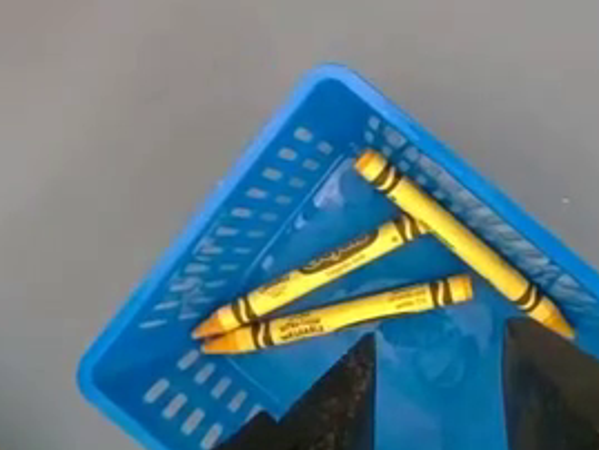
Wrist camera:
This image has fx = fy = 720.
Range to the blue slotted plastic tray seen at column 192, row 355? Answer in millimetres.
244
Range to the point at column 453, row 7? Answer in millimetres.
235
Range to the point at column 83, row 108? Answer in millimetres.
254
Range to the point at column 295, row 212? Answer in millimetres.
243
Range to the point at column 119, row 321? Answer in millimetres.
199
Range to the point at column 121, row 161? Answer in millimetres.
254
